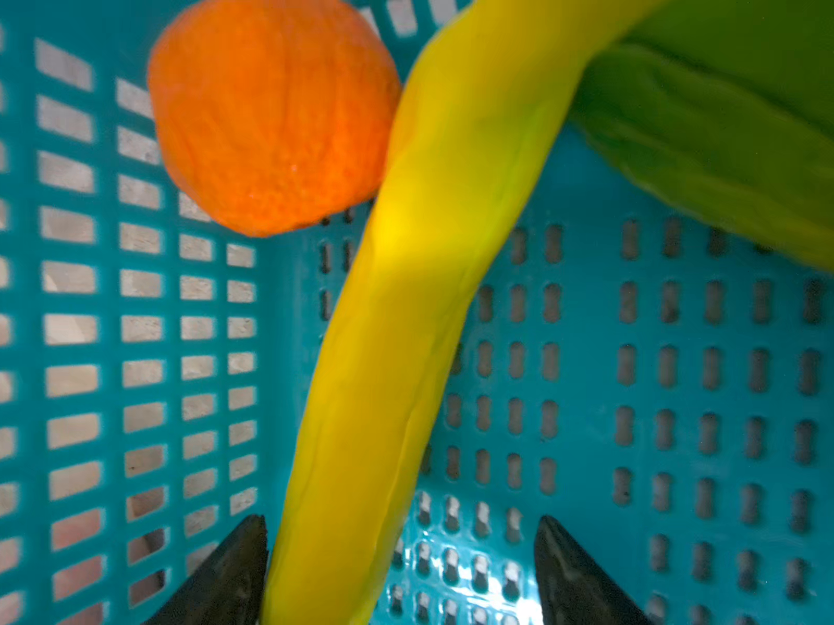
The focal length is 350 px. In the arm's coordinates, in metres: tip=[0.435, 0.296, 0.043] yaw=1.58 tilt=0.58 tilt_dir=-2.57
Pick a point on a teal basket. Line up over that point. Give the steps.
Teal basket: pixel (677, 379)
Going straight down, the gripper lands at: (421, 495)
Error right in the image ≈ 0.070 m
Error up in the image ≈ 0.038 m
Image right, in the arm's axes = (cos(yaw), sin(yaw)) = (cos(1.58), sin(1.58)) = (-0.009, 1.000)
Image up, in the arm's axes = (-sin(yaw), cos(yaw)) = (-1.000, -0.009)
Move = error right * image right + error up * image up = 0.070 * (-0.009, 1.000) + 0.038 * (-1.000, -0.009) = (-0.039, 0.070) m
Target = tip + move = (0.435, 0.296) + (-0.039, 0.070) = (0.396, 0.366) m
Distance to move = sqrt((-0.039)^2 + 0.070^2) = 0.080 m
Lined up before the move (within 0.02 m)? 0.080 >= 0.02, so no
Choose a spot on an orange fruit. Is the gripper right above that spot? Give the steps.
Orange fruit: pixel (271, 113)
Going straight down, the gripper lands at: (421, 495)
Error right in the image ≈ -0.016 m
Error up in the image ≈ 0.091 m
Image right, in the arm's axes = (cos(yaw), sin(yaw)) = (cos(1.58), sin(1.58)) = (-0.009, 1.000)
Image up, in the arm's axes = (-sin(yaw), cos(yaw)) = (-1.000, -0.009)
Move = error right * image right + error up * image up = -0.016 * (-0.009, 1.000) + 0.091 * (-1.000, -0.009) = (-0.091, -0.017) m
Target = tip + move = (0.435, 0.296) + (-0.091, -0.017) = (0.344, 0.279) m
Distance to move = sqrt((-0.091)^2 + (-0.017)^2) = 0.093 m
Lined up (within 0.02 m)? 0.093 >= 0.02, so no
